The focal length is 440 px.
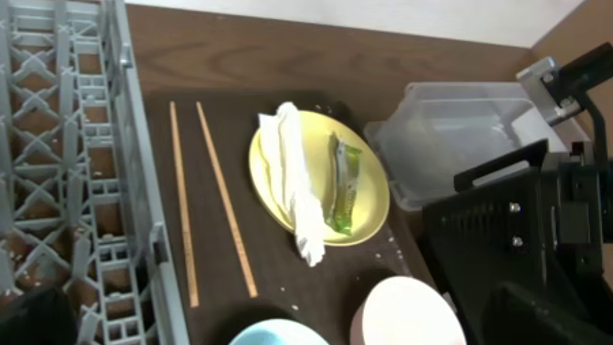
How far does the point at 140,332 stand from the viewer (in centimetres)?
36.3

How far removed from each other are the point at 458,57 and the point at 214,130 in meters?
0.56

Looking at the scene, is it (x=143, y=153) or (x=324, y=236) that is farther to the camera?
(x=324, y=236)

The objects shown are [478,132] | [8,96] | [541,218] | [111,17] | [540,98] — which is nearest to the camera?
[541,218]

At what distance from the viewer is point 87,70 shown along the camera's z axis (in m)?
0.48

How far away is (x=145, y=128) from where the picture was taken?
36.8 centimetres

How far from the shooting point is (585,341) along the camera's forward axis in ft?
0.24

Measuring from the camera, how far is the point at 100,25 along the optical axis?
1.639 feet

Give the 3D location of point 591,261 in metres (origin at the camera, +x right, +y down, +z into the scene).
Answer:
(0.163, 0.050, 0.268)

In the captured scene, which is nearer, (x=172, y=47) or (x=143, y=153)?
(x=143, y=153)

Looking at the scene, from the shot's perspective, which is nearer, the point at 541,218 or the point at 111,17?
the point at 541,218

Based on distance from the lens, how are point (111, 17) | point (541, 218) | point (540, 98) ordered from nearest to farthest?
point (541, 218) < point (540, 98) < point (111, 17)

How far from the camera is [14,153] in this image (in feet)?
1.29

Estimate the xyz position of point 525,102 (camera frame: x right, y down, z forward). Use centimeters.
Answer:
(35.5, -11.4, 74.2)

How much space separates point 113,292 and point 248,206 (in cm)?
16.7

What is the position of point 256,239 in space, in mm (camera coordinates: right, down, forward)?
(-53, 70, 470)

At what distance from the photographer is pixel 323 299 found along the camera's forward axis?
1.541ft

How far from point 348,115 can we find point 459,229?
358mm

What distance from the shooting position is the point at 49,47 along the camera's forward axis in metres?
0.47

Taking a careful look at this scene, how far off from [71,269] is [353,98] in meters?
0.45

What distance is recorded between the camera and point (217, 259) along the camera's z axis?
17.26 inches

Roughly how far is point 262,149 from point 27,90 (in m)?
0.25

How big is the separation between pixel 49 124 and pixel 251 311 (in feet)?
0.90
